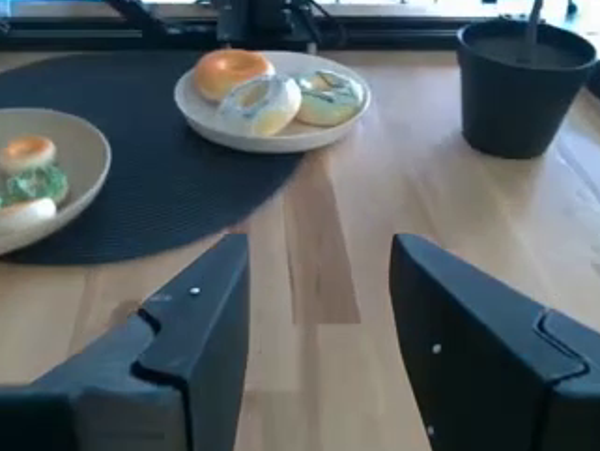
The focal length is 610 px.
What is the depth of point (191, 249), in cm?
44.7
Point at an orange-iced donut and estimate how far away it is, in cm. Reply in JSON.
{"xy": [230, 66], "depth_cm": 62.5}
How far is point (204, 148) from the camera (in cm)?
56.0
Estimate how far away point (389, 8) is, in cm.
87.2
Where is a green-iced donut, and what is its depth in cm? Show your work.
Position in the image: (40, 182)
Edges: (8, 180), (68, 185)
Apparent span = sqrt((68 - 8)**2 + (185 - 180)**2) = 60 px
Actual span ~ 4.6 cm
Depth = focal length * actual span / apparent span = 610 * 4.6 / 60 = 46.8 cm
